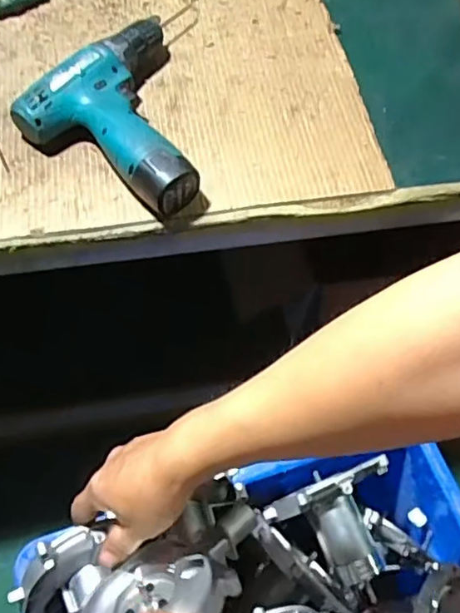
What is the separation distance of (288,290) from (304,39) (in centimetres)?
48.7

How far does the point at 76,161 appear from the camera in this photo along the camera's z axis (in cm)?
53.9

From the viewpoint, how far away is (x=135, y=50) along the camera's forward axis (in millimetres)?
550

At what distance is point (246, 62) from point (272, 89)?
0.138 feet

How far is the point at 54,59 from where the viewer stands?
0.586 metres

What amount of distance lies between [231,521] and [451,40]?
546 mm

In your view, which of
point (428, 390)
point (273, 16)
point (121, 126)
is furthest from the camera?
point (273, 16)

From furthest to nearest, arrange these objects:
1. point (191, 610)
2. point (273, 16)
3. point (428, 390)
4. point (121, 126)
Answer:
1. point (273, 16)
2. point (121, 126)
3. point (191, 610)
4. point (428, 390)

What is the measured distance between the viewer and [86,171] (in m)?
0.534

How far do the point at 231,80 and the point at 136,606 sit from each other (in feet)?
1.584

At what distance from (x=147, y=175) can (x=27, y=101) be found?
135 mm

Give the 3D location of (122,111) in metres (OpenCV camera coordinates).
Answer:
(-0.098, -0.178, 0.514)

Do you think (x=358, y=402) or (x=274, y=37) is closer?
(x=358, y=402)

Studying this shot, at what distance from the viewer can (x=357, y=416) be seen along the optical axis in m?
0.303

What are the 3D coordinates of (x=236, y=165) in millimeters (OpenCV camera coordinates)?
(6, -136, 549)

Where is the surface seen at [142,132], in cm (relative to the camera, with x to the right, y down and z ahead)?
(-7.9, -15.6, 50.5)

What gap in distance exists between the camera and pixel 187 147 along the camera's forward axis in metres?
0.553

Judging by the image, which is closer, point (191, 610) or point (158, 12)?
point (191, 610)

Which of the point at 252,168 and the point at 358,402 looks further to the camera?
the point at 252,168

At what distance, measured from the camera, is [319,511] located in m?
0.559

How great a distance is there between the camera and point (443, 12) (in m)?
0.633

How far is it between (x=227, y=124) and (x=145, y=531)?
38.1cm

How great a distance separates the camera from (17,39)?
0.595 metres
